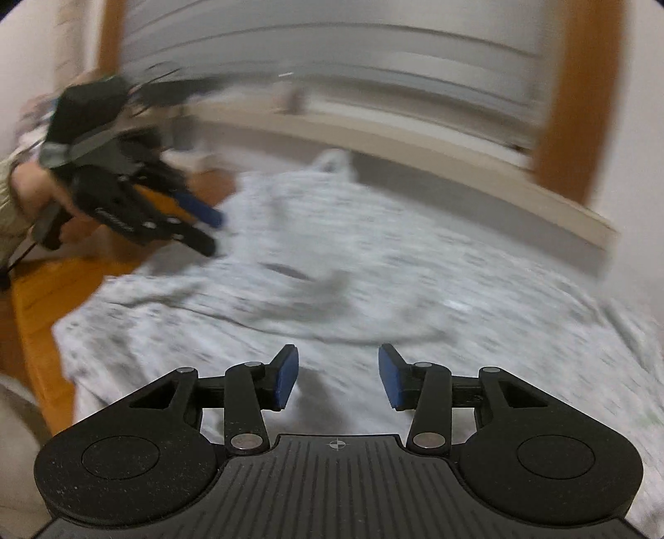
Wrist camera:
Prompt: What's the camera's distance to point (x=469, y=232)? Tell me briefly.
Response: From where the picture was taken, point (x=469, y=232) is about 14.2 in away.

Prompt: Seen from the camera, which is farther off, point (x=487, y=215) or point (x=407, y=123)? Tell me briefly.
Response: In this photo, of point (x=487, y=215) and point (x=407, y=123), the more distant one is point (x=407, y=123).

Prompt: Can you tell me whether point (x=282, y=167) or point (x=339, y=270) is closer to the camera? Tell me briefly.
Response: In the depth comparison of point (x=282, y=167) and point (x=339, y=270), the closer one is point (x=339, y=270).

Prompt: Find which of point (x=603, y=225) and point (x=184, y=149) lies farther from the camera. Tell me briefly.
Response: In this photo, of point (x=603, y=225) and point (x=184, y=149), the more distant one is point (x=184, y=149).

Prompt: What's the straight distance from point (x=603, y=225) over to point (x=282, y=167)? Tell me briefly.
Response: The distance of point (x=603, y=225) from point (x=282, y=167) is about 18.1 in.

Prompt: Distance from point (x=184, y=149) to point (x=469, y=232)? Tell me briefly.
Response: Going straight from point (x=469, y=232) to point (x=184, y=149) covers 20.1 in.

